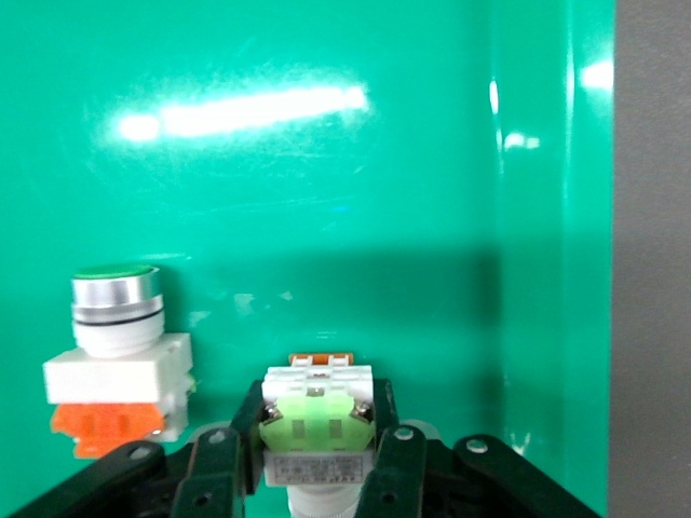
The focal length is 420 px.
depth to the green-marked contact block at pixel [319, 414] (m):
0.131
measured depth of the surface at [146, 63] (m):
0.148
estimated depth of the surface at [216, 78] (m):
0.149
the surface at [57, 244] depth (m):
0.160
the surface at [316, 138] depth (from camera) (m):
0.151
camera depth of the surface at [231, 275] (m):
0.160
